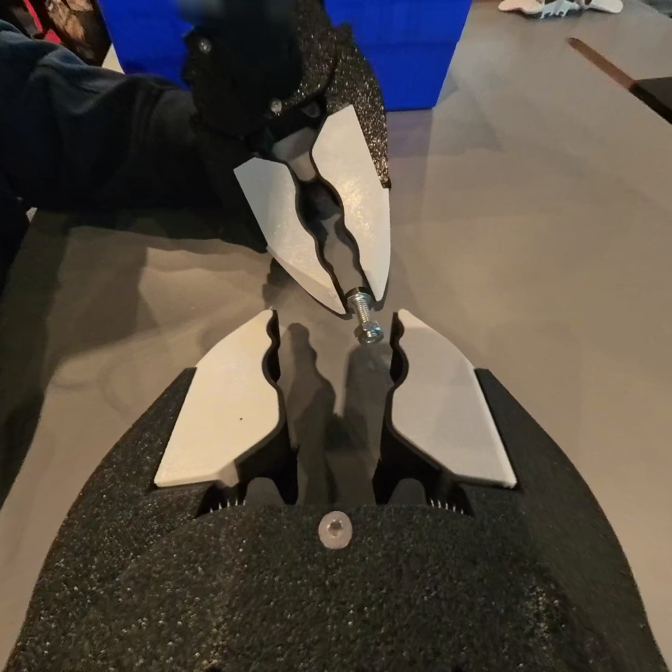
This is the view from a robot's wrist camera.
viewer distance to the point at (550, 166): 249 millimetres
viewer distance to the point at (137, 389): 161 millimetres
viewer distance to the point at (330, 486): 138 millimetres
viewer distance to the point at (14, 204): 207 millimetres
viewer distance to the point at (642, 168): 246 millimetres
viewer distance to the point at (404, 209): 226 millimetres
